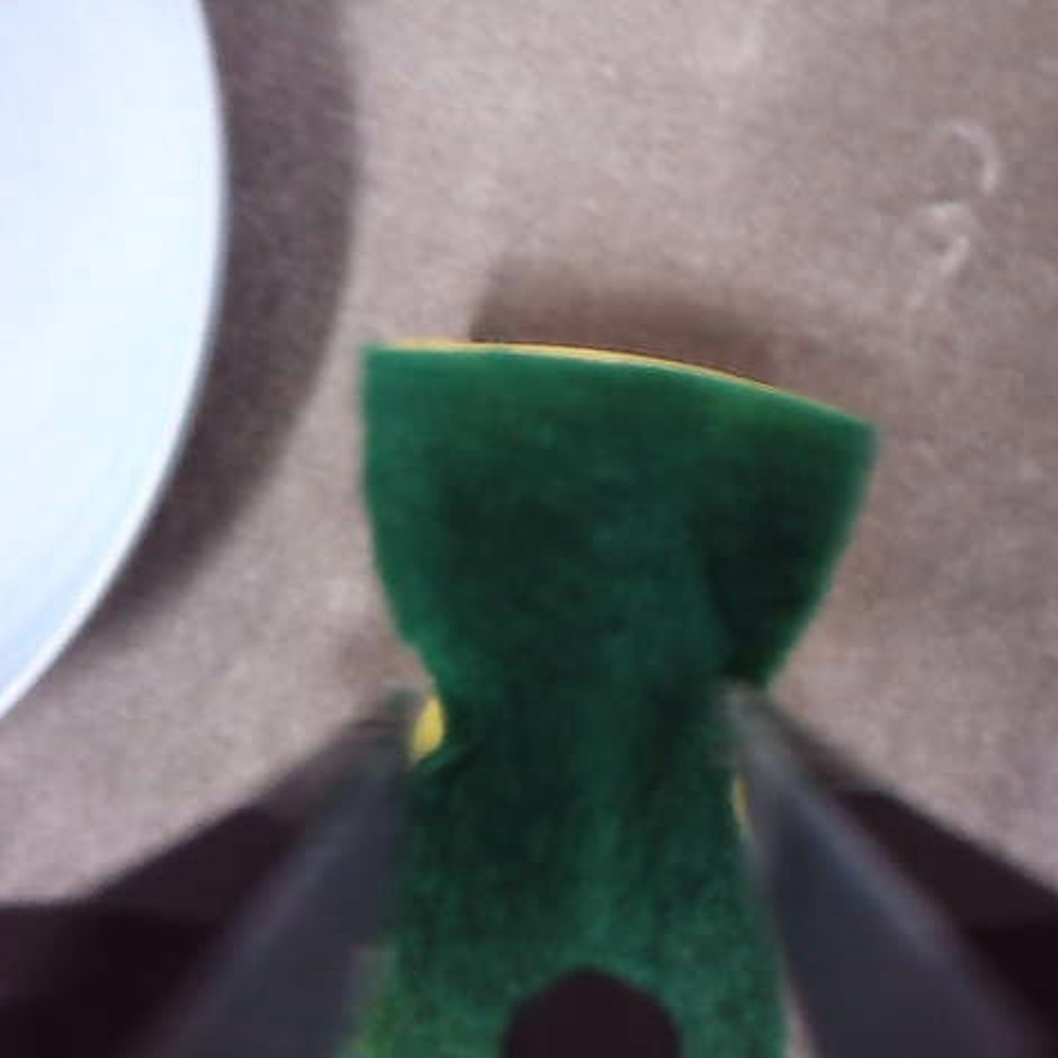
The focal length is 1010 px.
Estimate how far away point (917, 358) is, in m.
0.156
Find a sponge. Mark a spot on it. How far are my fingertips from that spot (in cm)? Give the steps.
Where the fingertips would meet: at (573, 713), depth ≈ 13.4 cm
Sponge: at (609, 531), depth ≈ 12.8 cm
Ahead = object depth - fingertip depth = 12.8 - 13.4 = -0.6 cm
Right of the fingertips ≈ 0.5 cm
Down from the fingertips ≈ -2.4 cm
Straight-line distance = sqrt(ahead^2 + right^2 + down^2) = sqrt((-0.6)^2 + 0.5^2 + (-2.4)^2) = 2.5 cm
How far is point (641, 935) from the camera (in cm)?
12.7
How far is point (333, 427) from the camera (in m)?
0.166
